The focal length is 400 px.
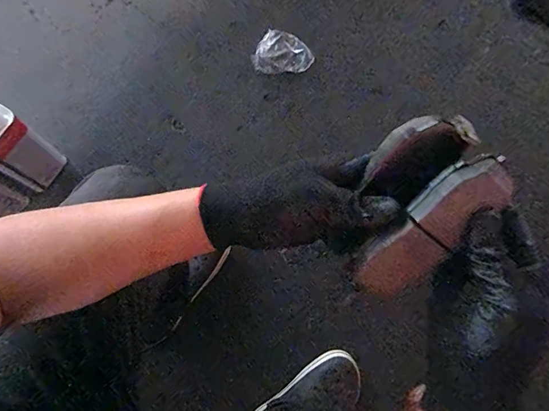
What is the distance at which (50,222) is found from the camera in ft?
1.07

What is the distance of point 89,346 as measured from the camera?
383 millimetres

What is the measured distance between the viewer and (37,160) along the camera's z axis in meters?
0.83

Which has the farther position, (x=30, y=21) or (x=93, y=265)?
(x=30, y=21)

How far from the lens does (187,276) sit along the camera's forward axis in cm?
42.3

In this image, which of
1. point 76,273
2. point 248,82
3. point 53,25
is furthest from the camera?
point 53,25

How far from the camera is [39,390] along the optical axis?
1.169 feet

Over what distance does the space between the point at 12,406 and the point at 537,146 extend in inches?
52.63

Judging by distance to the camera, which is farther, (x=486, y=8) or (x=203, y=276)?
(x=486, y=8)

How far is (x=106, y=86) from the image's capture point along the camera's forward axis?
42.44 inches

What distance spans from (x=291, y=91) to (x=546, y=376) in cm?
97.2

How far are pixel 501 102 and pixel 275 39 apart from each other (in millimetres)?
685

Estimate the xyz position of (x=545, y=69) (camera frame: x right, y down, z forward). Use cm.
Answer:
(74.6, -37.6, 116.0)

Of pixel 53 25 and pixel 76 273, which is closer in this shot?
pixel 76 273

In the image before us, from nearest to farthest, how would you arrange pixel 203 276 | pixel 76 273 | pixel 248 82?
pixel 76 273 → pixel 203 276 → pixel 248 82

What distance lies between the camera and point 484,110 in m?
1.22

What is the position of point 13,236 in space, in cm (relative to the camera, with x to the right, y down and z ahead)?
(-21.6, 2.5, 32.0)

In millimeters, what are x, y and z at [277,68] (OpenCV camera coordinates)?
(6, -355, 1040)

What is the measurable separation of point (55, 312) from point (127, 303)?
2.63 inches

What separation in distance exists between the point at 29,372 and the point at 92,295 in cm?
9.0

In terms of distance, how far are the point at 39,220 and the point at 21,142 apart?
54.9 centimetres

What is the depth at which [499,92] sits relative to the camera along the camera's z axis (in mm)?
1202

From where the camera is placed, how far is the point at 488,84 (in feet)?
3.91
